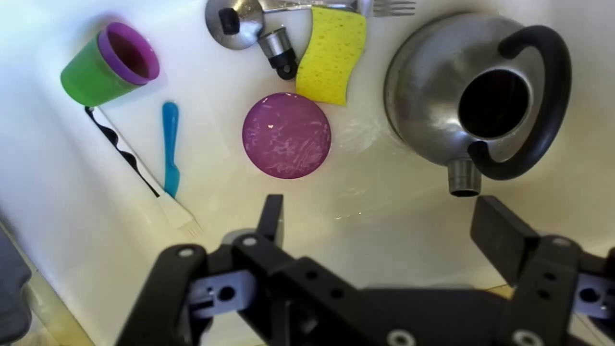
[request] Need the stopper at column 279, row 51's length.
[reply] roughly 0.064 m
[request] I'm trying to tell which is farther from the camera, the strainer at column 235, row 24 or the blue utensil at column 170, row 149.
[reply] the blue utensil
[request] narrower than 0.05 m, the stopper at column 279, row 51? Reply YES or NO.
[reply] YES
